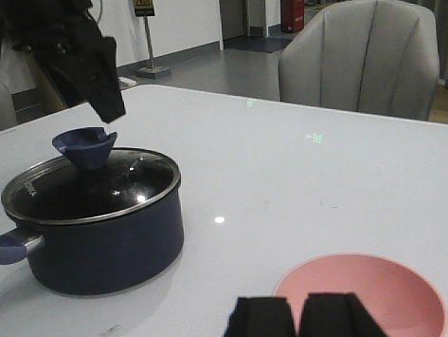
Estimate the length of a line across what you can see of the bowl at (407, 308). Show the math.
Physical span ≈ 13.3 cm
Edge pixels: (285, 274), (446, 326)
Apparent span = sqrt((446 - 285)^2 + (326 - 274)^2) = 169 px
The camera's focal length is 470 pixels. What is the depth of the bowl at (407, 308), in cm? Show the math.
Distance = focal length * physical span / apparent span = 470 * 13.3 / 169 = 37.0 cm
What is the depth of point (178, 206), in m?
0.499
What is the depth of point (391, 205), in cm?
62.4
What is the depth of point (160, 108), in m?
1.007
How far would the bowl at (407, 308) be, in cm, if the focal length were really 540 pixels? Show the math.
Distance = focal length * physical span / apparent span = 540 * 13.3 / 169 = 42.5 cm
